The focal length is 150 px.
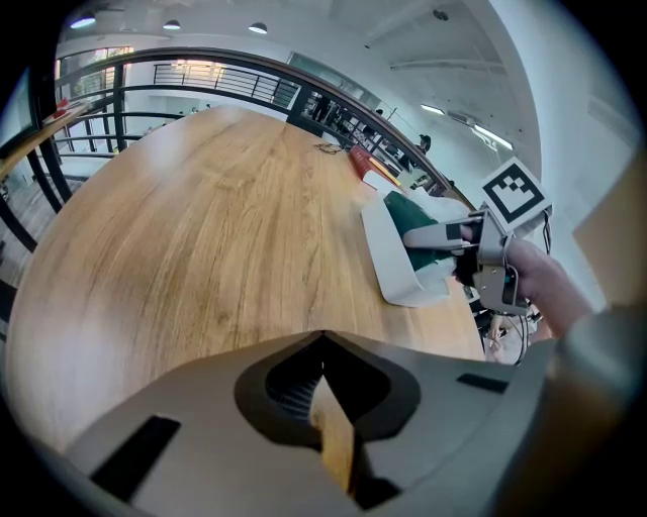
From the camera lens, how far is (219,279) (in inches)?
4.75

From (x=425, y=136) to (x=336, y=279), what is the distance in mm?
3801

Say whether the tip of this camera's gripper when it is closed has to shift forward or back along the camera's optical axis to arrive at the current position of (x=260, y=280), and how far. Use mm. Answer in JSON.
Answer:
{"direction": "forward", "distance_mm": 30}

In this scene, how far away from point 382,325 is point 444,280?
0.153 metres

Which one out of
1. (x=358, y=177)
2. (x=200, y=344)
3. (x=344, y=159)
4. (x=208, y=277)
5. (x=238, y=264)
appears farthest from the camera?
(x=344, y=159)

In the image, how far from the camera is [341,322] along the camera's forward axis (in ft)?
0.522

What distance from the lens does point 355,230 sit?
0.271 metres

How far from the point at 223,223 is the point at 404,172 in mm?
738

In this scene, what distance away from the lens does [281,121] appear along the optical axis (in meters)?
0.460

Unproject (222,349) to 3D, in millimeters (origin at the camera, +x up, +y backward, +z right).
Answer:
(-71, -94, -77)

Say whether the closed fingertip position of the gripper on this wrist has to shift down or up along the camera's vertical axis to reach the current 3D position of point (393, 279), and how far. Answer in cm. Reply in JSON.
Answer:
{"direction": "up", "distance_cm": 2.4}

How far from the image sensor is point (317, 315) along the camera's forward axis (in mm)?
151

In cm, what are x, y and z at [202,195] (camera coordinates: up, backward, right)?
(7.8, -15.1, -14.9)

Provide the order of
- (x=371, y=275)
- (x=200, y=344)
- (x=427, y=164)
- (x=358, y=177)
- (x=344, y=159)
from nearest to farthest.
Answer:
(x=200, y=344) < (x=371, y=275) < (x=358, y=177) < (x=344, y=159) < (x=427, y=164)

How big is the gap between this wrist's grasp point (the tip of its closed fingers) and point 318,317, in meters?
0.043

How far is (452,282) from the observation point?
1.425 feet

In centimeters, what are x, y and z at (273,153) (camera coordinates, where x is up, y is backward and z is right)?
(22.7, -28.4, -10.8)

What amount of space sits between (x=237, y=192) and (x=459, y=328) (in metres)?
0.567

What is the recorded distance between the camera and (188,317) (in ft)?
0.302

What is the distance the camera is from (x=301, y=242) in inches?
7.56

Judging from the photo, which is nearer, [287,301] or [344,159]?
[287,301]

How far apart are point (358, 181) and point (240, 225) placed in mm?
408

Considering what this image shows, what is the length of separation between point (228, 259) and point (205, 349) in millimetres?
83

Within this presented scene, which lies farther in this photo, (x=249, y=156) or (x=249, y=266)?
(x=249, y=156)

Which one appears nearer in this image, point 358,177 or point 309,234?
point 309,234

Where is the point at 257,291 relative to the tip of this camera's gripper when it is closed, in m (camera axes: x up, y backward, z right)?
(0.023, -0.023, -0.069)

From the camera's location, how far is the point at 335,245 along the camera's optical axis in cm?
22.0
